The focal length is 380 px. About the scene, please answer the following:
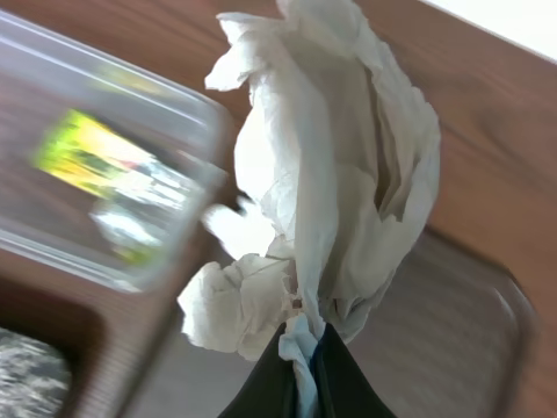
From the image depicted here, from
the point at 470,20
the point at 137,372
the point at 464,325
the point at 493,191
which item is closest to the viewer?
the point at 137,372

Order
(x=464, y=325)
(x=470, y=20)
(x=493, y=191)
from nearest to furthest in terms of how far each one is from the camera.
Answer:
1. (x=464, y=325)
2. (x=493, y=191)
3. (x=470, y=20)

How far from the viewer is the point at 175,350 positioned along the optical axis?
1.014 feet

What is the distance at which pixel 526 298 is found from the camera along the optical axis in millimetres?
342

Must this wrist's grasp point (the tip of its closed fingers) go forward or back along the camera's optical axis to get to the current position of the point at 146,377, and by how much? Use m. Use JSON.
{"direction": "forward", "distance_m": 0.209}

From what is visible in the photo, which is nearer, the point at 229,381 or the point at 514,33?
the point at 229,381

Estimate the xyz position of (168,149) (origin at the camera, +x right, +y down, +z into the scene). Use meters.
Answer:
(-0.097, -0.053, 0.342)

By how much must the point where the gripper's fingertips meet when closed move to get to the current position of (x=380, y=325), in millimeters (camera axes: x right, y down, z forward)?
(84, 69, 231)

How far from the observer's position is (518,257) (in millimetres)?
351

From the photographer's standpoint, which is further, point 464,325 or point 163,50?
point 163,50

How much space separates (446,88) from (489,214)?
0.136 meters

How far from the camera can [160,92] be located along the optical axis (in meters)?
0.357

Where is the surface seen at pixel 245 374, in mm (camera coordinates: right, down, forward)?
(-27, 135, 309)

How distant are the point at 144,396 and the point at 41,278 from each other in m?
0.126

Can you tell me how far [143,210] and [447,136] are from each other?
0.979ft

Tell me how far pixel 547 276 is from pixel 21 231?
475 millimetres

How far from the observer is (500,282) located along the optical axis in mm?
340

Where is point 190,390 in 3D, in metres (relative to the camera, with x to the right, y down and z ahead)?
(-0.070, 0.145, 0.304)

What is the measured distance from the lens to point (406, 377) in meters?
0.319

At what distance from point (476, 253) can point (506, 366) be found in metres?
0.104

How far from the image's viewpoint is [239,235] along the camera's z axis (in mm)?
311

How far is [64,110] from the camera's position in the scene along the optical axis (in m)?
0.342

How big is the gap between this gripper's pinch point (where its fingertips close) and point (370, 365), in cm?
25.7

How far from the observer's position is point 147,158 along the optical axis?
33.8 cm

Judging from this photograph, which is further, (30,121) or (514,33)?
(514,33)

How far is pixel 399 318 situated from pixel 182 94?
0.937 ft

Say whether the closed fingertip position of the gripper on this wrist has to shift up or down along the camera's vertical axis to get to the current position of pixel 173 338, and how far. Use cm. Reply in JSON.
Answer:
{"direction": "down", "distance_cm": 7.1}
